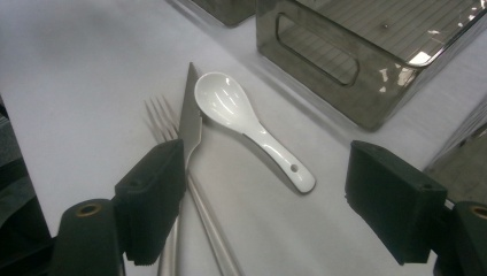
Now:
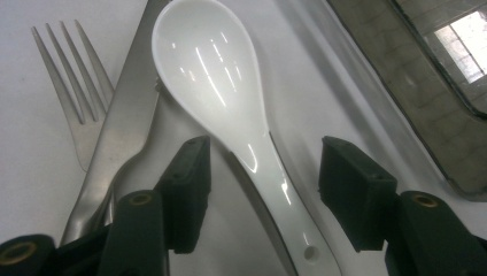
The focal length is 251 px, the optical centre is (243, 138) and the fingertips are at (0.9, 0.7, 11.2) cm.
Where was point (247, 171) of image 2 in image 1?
[253, 139]
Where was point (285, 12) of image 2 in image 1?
[253, 71]
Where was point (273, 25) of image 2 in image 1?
[249, 79]
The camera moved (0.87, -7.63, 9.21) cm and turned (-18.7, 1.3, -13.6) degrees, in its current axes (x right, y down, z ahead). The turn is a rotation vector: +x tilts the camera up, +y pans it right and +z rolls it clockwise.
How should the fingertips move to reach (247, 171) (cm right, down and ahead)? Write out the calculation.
Same point in image 1: (253, 139)
Lens distortion: small
Without the rotation = (253, 139) rotated by (18.7, -1.3, 13.6) degrees = (257, 57)
Disparity in y = 57 - 171 = -114 px
Pixels from centre = 57 - 138 = -81 px
Depth = (focal length * move down - pixels from centre * move ahead) / disparity = (251 * (-7.63) - (-81) * 9.21) / (-114) = (-1915.13 - (-746.01)) / (-114) = -1169.12 / (-114) = 10.3 cm
Right of the camera = (x - centre x) * depth / focal length = (247 - 243) * 10.3 / 251 = 0.2 cm
Down from the camera = (y - centre y) * depth / focal length = (171 - 138) * 10.3 / 251 = 1.4 cm
Offset = (right, down, depth) - fingertips = (0.2, 1.4, 10.3) - (0.9, 0.7, 11.2) = (-0.7, 0.7, -0.9) cm
Between the fingers? yes
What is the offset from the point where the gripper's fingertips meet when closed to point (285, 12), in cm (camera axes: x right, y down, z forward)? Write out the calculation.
Same point in image 1: (253, 71)
Lens distortion: small
Without the rotation = (253, 71) rotated by (18.7, -1.3, 13.6) degrees = (277, -23)
Disparity in y = -23 - 12 = -35 px
Pixels from centre = -23 - 138 = -161 px
Depth = (focal length * move down - pixels from centre * move ahead) / disparity = (251 * (-7.63) - (-161) * 9.21) / (-35) = (-1915.13 - (-1482.81)) / (-35) = -432.32 / (-35) = 12.4 cm
Right of the camera = (x - centre x) * depth / focal length = (285 - 243) * 12.4 / 251 = 2.1 cm
Down from the camera = (y - centre y) * depth / focal length = (12 - 138) * 12.4 / 251 = -6.2 cm
Offset = (right, down, depth) - fingertips = (2.1, -6.2, 12.4) - (0.9, 0.7, 11.2) = (1.2, -6.9, 1.2) cm
Between the fingers? no
